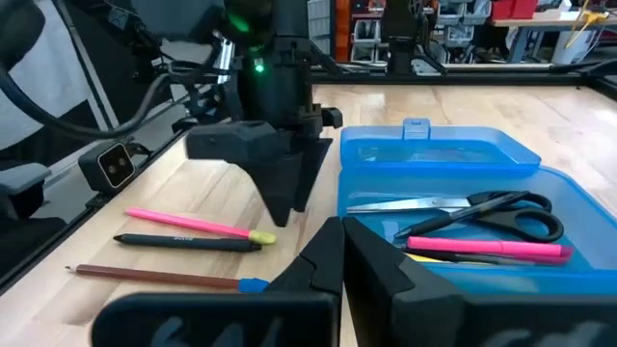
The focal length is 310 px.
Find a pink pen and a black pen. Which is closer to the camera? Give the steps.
Pink pen: pixel (515, 249), depth ≈ 24.9 cm
Black pen: pixel (234, 245), depth ≈ 28.1 cm
Compare the depths: 24.9 < 28.1
Closer to the camera: pink pen
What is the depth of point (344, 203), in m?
0.315
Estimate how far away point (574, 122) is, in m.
0.471
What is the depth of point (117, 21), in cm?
67.4
